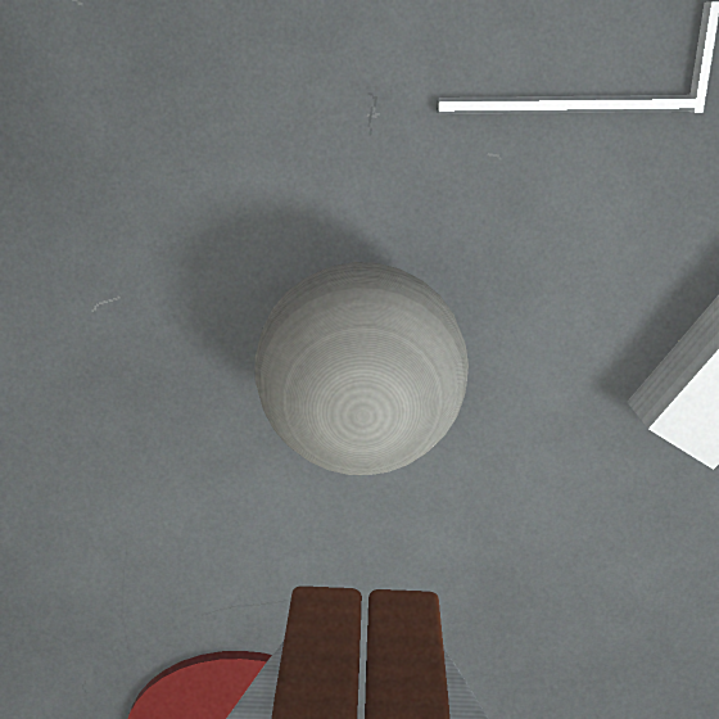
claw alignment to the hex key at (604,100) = Right: 6.0 cm, then up: 5.4 cm.
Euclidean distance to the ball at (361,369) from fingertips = 8.2 cm.
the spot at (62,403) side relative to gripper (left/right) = Left.
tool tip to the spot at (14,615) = 21.9 cm.
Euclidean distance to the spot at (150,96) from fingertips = 15.7 cm.
